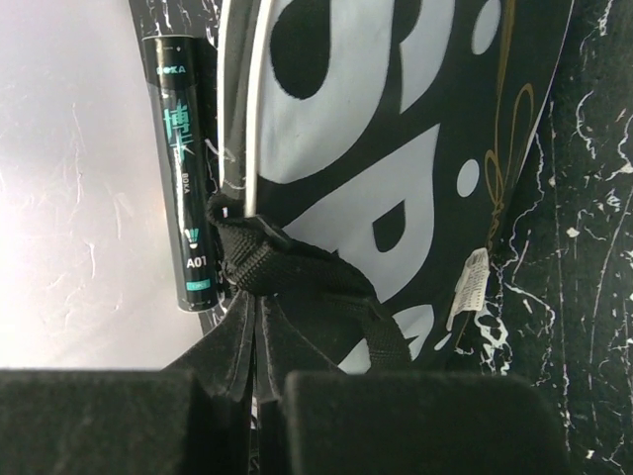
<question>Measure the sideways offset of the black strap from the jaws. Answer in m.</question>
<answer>Right: 0.006 metres.</answer>
